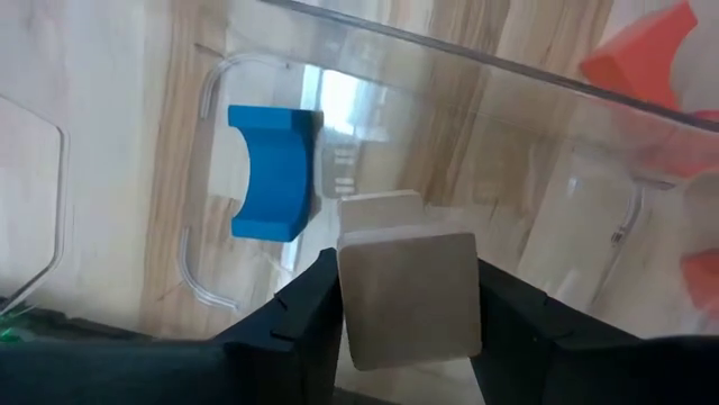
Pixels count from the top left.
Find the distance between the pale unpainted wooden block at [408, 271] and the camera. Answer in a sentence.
That's 7.8 cm.
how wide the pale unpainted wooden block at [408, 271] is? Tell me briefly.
3.0 cm
